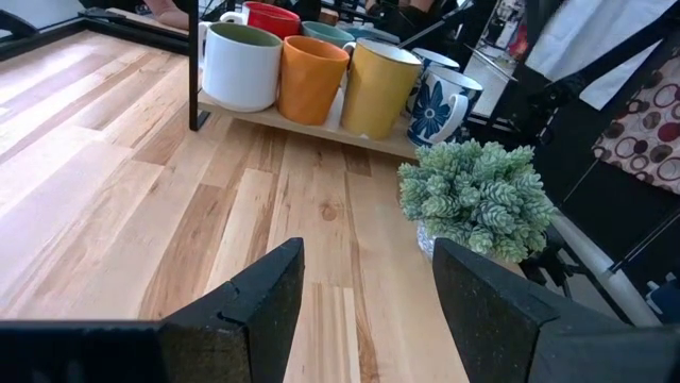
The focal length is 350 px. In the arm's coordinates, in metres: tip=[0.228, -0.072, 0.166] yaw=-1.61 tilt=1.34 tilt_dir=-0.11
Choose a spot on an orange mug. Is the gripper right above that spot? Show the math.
Orange mug: pixel (315, 62)
Going straight down, the gripper lands: below the image
Error right in the image ≈ -0.036 m
Error up in the image ≈ 0.362 m
Image right, in the arm's axes = (cos(yaw), sin(yaw)) = (cos(-1.61), sin(-1.61)) = (-0.039, -0.999)
Image up, in the arm's axes = (-sin(yaw), cos(yaw)) = (0.999, -0.039)
Move = error right · image right + error up · image up = -0.036 · (-0.039, -0.999) + 0.362 · (0.999, -0.039) = (0.363, 0.022) m
Goal = tip + move = (0.228, -0.072) + (0.363, 0.022) = (0.591, -0.050) m
Distance to move = √(0.363² + 0.022²) = 0.364 m
Lined up (within 0.02 m)? 0.364 ≥ 0.02, so no
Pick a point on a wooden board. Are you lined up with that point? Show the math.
Wooden board: pixel (395, 145)
Going straight down, the gripper lands: below the image
Error right in the image ≈ 0.107 m
Error up in the image ≈ 0.388 m
Image right, in the arm's axes = (cos(yaw), sin(yaw)) = (cos(-1.61), sin(-1.61)) = (-0.039, -0.999)
Image up, in the arm's axes = (-sin(yaw), cos(yaw)) = (0.999, -0.039)
Move = error right · image right + error up · image up = 0.107 · (-0.039, -0.999) + 0.388 · (0.999, -0.039) = (0.383, -0.122) m
Goal = tip + move = (0.228, -0.072) + (0.383, -0.122) = (0.611, -0.194) m
Distance to move = √(0.383² + (-0.122)²) = 0.402 m
Lined up (within 0.02 m)? 0.402 ≥ 0.02, so no
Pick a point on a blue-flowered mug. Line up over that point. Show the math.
Blue-flowered mug: pixel (449, 92)
Going straight down, the gripper lands: below the image
Error right in the image ≈ 0.147 m
Error up in the image ≈ 0.380 m
Image right, in the arm's axes = (cos(yaw), sin(yaw)) = (cos(-1.61), sin(-1.61)) = (-0.039, -0.999)
Image up, in the arm's axes = (-sin(yaw), cos(yaw)) = (0.999, -0.039)
Move = error right · image right + error up · image up = 0.147 · (-0.039, -0.999) + 0.380 · (0.999, -0.039) = (0.374, -0.162) m
Goal = tip + move = (0.228, -0.072) + (0.374, -0.162) = (0.602, -0.234) m
Distance to move = √(0.374² + (-0.162)²) = 0.408 m
Lined up before the move (within 0.02 m)? 0.408 ≥ 0.02, so no
